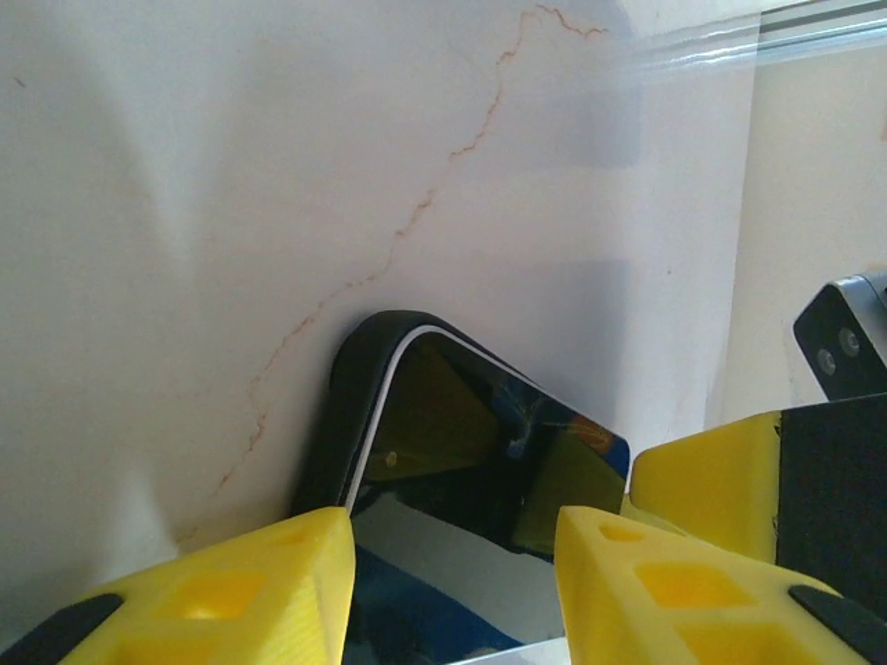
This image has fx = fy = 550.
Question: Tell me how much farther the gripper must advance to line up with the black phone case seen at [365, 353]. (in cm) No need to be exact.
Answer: 2 cm.

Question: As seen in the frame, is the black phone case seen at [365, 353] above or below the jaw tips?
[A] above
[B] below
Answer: [A]

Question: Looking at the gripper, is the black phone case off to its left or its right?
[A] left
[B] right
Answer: [A]

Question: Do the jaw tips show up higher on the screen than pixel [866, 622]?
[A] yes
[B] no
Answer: [A]

